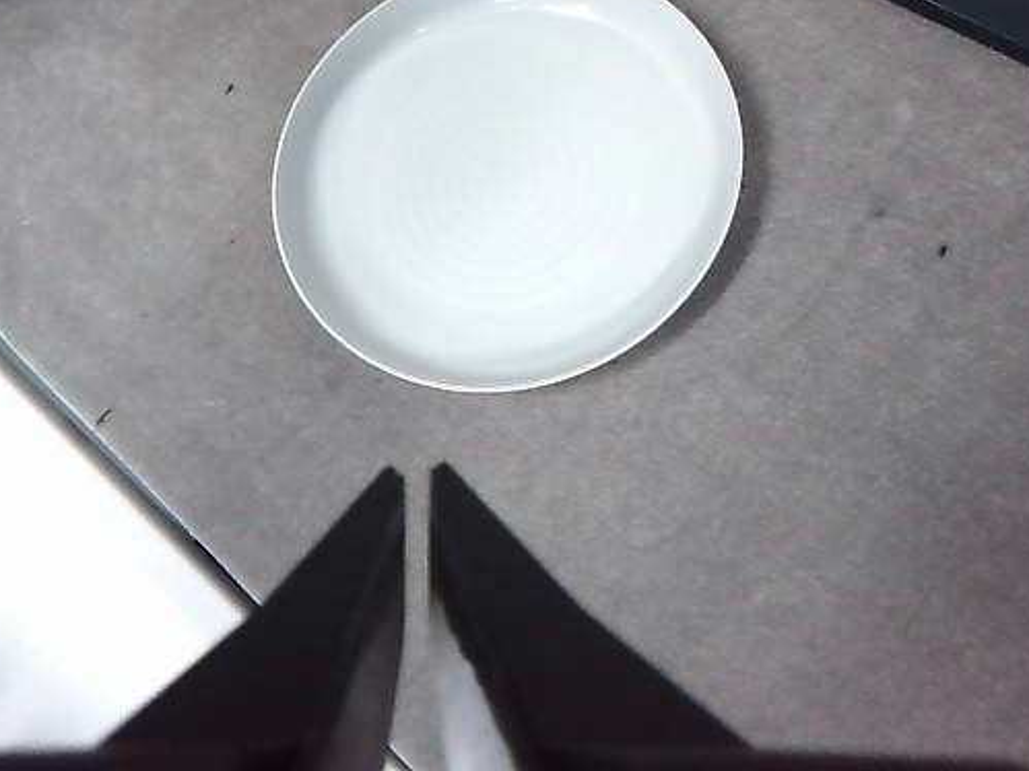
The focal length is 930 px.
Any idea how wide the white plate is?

18.3 cm

